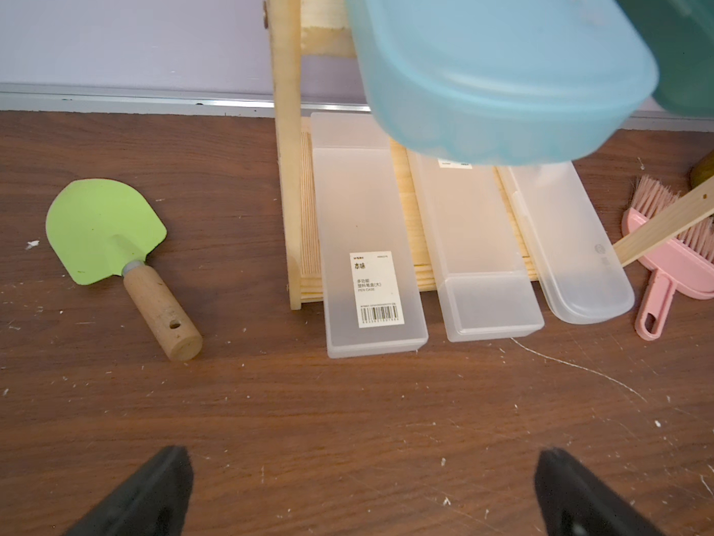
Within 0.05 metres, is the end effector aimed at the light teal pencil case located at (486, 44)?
no

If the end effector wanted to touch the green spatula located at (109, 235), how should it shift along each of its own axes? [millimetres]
210 millimetres to the left, 26 millimetres down, 195 millimetres forward

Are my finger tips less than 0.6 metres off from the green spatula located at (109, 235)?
yes

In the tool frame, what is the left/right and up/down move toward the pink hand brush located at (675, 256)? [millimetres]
338 millimetres to the right, 82 millimetres down

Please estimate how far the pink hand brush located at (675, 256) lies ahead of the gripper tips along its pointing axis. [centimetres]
26.9 centimetres

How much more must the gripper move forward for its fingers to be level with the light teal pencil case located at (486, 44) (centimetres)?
2.7 centimetres

